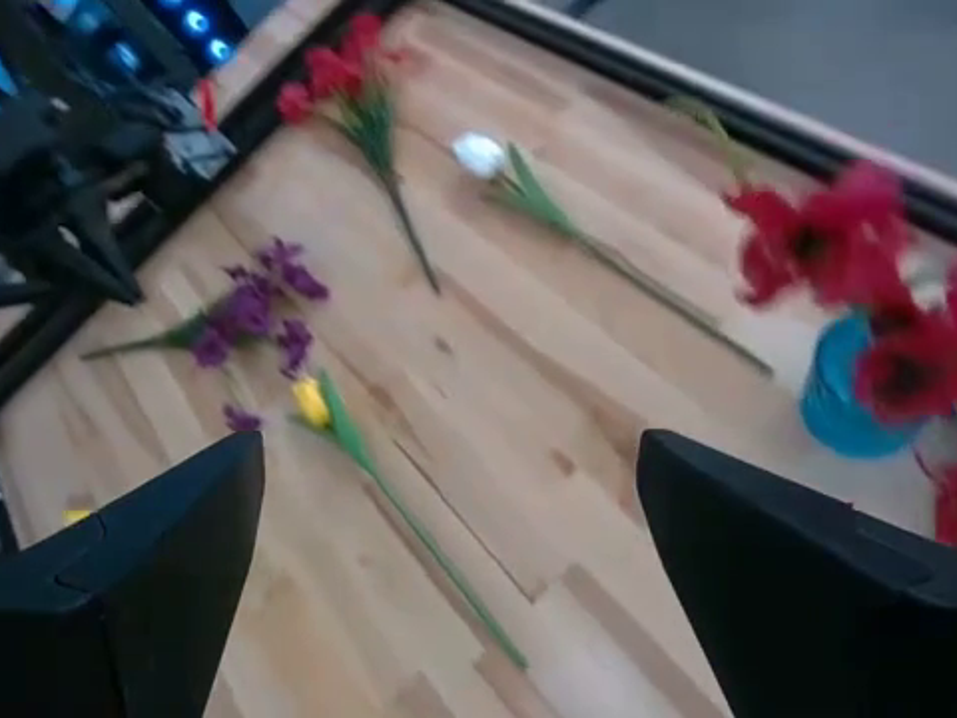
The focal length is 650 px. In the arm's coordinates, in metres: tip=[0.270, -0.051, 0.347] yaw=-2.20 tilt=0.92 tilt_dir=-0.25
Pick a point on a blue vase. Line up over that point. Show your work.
Blue vase: at (840, 421)
Going straight down, the gripper lands at: (675, 623)
Gap right in the image ~ 0.109 m
Gap up in the image ~ 0.098 m
Image right, in the arm's axes = (cos(yaw), sin(yaw)) = (cos(-2.20), sin(-2.20)) = (-0.589, -0.808)
Image up, in the arm's axes = (-sin(yaw), cos(yaw)) = (0.808, -0.589)
Move = gap right * image right + gap up * image up = 0.109 * (-0.589, -0.808) + 0.098 * (0.808, -0.589) = (0.015, -0.146) m
New position = tip + move = (0.270, -0.051) + (0.015, -0.146) = (0.285, -0.197) m
Length of the move = sqrt(0.015**2 + (-0.146)**2) = 0.147 m
Lined up before moving (within 0.02 m)? 0.147 >= 0.02, so no
